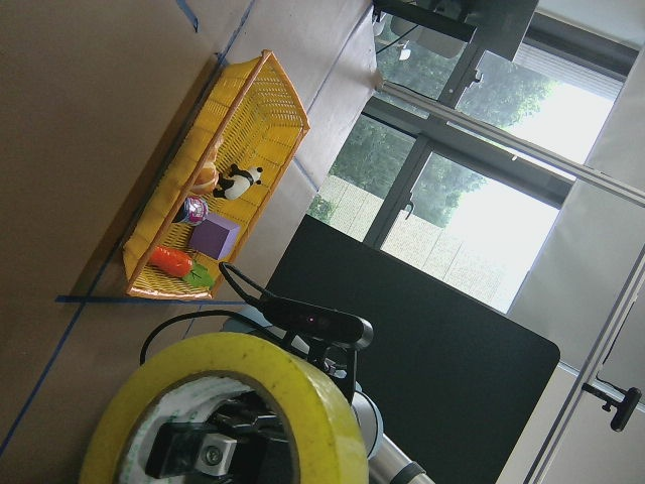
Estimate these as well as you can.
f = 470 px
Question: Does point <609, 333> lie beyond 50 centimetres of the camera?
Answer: Yes

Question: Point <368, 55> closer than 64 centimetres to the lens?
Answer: No

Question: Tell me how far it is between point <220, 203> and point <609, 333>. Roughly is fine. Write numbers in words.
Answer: One hundred nine centimetres

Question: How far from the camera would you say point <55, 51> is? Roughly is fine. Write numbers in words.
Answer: Forty-four centimetres

